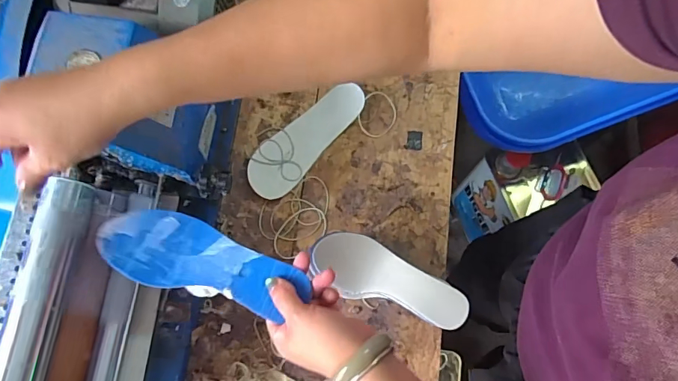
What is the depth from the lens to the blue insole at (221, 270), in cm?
45.3
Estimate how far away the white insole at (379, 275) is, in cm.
56.0
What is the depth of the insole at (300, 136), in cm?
69.3
